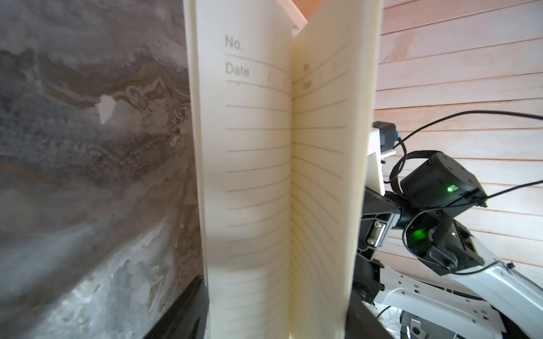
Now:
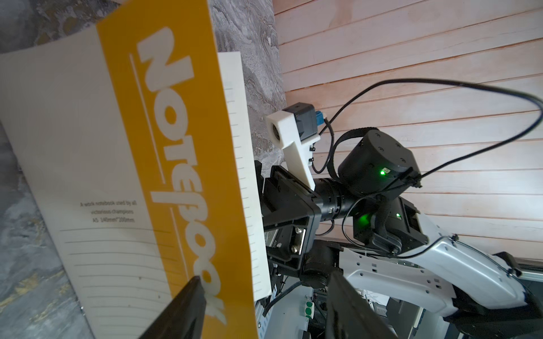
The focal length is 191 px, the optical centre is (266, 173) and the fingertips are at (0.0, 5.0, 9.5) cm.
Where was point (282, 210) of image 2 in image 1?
[369, 204]
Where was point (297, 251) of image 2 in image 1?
[373, 243]
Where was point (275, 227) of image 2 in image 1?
[361, 217]
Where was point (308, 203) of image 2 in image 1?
[387, 203]
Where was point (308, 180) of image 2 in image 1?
[380, 187]
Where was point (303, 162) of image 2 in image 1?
[378, 170]
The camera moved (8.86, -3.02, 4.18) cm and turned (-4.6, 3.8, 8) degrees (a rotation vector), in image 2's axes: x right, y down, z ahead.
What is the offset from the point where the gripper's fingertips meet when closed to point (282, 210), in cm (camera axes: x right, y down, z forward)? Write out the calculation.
Match in image 1: (369, 204)
Lens distortion: small
Corrected for the turn = (369, 204) rotated by (4.6, -3.8, -8) degrees = (355, 175)
Disparity in x = 355 − 282 = 73 px
Pixels from centre = 355 − 266 = 89 px
Depth = (focal length × move right − pixels from centre × move ahead) ÷ disparity = (191 × 8.86 − 89 × 4.18) ÷ 73 = (1692.26 − 372.02) ÷ 73 = 1320.24 ÷ 73 = 18.1 cm
Right of the camera ≈ 1.5 cm
Down from the camera ≈ 3.3 cm
From the fingertips = (right, down, depth) − fingertips = (1.5, 3.3, 18.1) − (0.0, 5.0, 9.5) = (1.5, -1.7, 8.6) cm
Would closing now pinch that exact spot? no
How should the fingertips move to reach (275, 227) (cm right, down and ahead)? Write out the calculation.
Match in image 1: (361, 217)
Lens distortion: small
Corrected for the turn = (361, 217) rotated by (4.6, -3.8, -8) degrees = (349, 188)
Disparity in x = 349 − 275 = 74 px
Pixels from centre = 349 − 266 = 83 px
Depth = (focal length × move right − pixels from centre × move ahead) ÷ disparity = (191 × 8.86 − 83 × 4.18) ÷ 74 = (1692.26 − 346.94) ÷ 74 = 1345.32 ÷ 74 = 18.2 cm
Right of the camera ≈ 0.8 cm
Down from the camera ≈ 4.8 cm
From the fingertips = (right, down, depth) − fingertips = (0.8, 4.8, 18.2) − (0.0, 5.0, 9.5) = (0.8, -0.2, 8.7) cm
Would closing now pinch that exact spot? no
